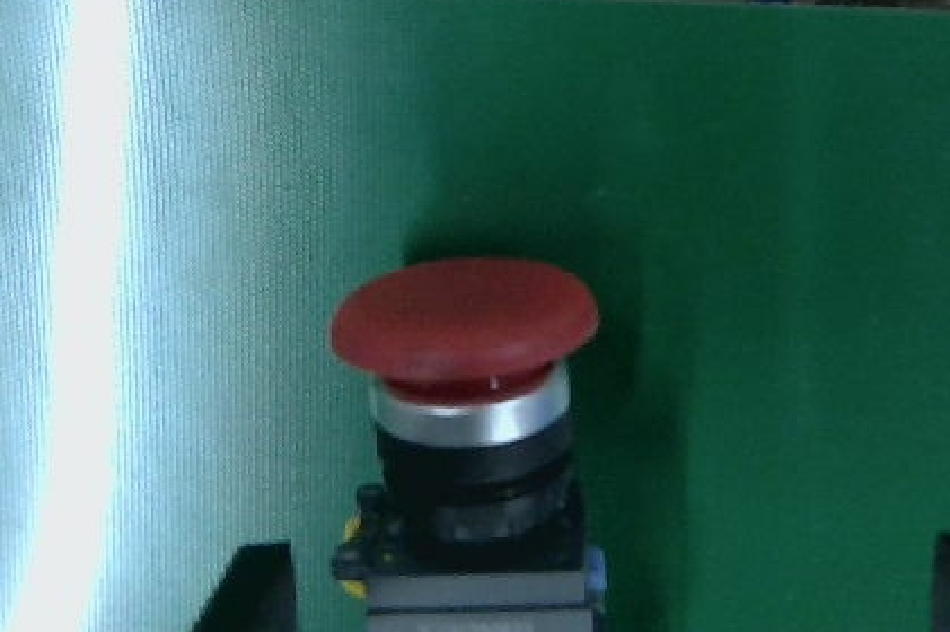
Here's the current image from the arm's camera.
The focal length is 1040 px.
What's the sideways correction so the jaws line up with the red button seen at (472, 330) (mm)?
About 20 mm to the left, I think.

